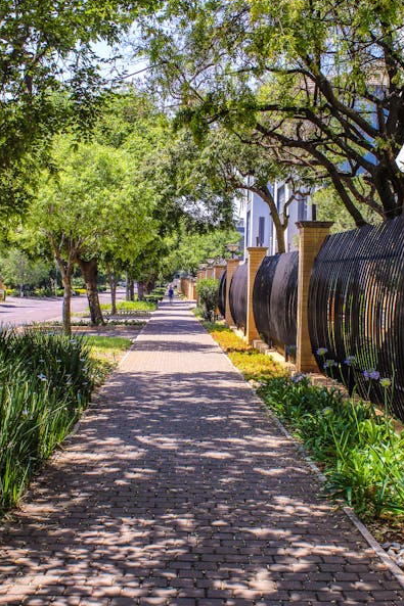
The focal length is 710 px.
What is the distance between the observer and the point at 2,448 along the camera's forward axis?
5.35m

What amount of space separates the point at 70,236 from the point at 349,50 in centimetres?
993

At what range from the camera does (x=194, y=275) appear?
74.0 meters

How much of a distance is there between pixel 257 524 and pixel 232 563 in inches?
30.1

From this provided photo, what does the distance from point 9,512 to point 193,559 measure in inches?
61.9

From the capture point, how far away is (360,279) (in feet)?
30.4

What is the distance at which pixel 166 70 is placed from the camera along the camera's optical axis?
1259 centimetres

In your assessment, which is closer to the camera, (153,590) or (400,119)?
(153,590)

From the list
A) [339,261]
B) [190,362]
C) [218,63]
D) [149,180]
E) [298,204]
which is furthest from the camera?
[298,204]

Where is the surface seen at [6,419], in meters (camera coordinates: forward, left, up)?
(5.62, 1.56, -0.93)

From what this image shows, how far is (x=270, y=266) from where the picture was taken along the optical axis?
17310 millimetres

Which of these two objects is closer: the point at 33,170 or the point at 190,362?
the point at 33,170

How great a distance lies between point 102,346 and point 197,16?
28.4 feet

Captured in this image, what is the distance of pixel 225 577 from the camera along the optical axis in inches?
164

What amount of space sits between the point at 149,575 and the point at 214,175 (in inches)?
532

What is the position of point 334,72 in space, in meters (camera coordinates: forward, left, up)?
(13.20, -2.46, 4.28)

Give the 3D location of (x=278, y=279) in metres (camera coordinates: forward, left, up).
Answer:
(15.16, -1.64, 0.50)

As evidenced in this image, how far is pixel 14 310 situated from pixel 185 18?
36692 mm

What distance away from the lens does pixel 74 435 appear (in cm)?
798

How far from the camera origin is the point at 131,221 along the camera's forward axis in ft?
63.9

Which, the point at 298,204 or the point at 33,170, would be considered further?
the point at 298,204

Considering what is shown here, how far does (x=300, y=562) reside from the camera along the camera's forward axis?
4.41 meters

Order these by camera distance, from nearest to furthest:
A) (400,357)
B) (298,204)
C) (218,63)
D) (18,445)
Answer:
(18,445), (400,357), (218,63), (298,204)
